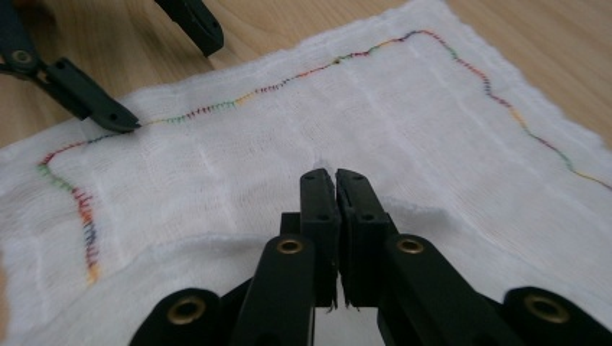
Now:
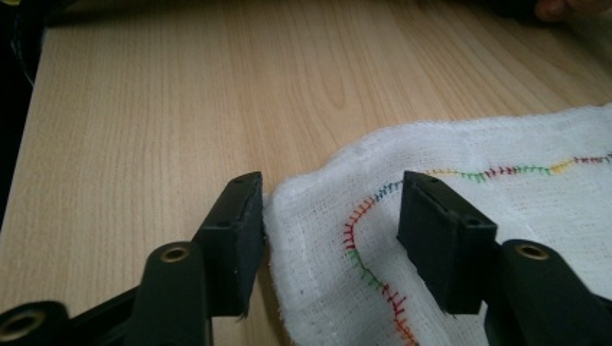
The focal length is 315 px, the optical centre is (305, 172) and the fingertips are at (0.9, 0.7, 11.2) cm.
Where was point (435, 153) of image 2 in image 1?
[147, 110]
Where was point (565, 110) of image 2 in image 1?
[258, 57]
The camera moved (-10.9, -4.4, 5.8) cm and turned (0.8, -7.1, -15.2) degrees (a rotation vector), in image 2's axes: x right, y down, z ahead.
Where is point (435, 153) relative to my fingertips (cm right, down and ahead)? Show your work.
In image 1: (147, 110)
Lens distortion: small
Corrected for the turn = (147, 110) rotated by (-0.8, 7.1, 15.2) degrees = (213, 85)
Disparity in x = 213 - 435 = -222 px
Pixels from centre = 213 - 305 = -92 px
Depth = (focal length * move right - pixels from centre * move ahead) / disparity = (315 * (-10.9) - (-92) * 5.8) / (-222) = (-3433.5 - (-533.6)) / (-222) = -2899.9 / (-222) = 13.1 cm
Right of the camera = (x - centre x) * depth / focal length = (435 - 305) * 13.1 / 315 = 5.4 cm
Down from the camera = (y - centre y) * depth / focal length = (153 - 172) * 13.1 / 315 = -0.8 cm
From the fingertips = (right, down, depth) - fingertips = (5.4, -0.8, 13.1) - (0.9, 0.7, 11.2) = (4.5, -1.5, 1.9) cm
Would closing now pinch that exact spot? no
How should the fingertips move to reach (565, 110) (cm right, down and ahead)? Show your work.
In image 1: (258, 57)
Lens distortion: small
Corrected for the turn = (258, 57) rotated by (-0.8, 7.1, 15.2) degrees = (328, 59)
Disparity in x = 328 - 565 = -237 px
Pixels from centre = 328 - 305 = 23 px
Depth = (focal length * move right - pixels from centre * move ahead) / disparity = (315 * (-10.9) - 23 * 5.8) / (-237) = (-3433.5 - 133.4) / (-237) = -3566.9 / (-237) = 15.1 cm
Right of the camera = (x - centre x) * depth / focal length = (565 - 305) * 15.1 / 315 = 12.5 cm
Down from the camera = (y - centre y) * depth / focal length = (110 - 172) * 15.1 / 315 = -3.0 cm
From the fingertips = (right, down, depth) - fingertips = (12.5, -3.0, 15.1) - (0.9, 0.7, 11.2) = (11.6, -3.7, 3.9) cm
Would closing now pinch that exact spot? no
